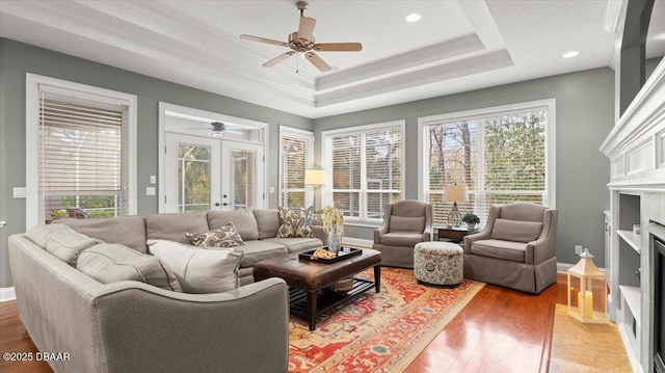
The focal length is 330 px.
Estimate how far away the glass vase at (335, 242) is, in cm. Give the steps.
Edges: (336, 230), (334, 253)
Actual size: about 23.5 cm
Size in pixels = sqrt((336 - 334)^2 + (253 - 230)^2) = 23 px
Distance from the camera = focal length * actual size / size in pixels = 330 * 23.5 / 23 = 337.2 cm
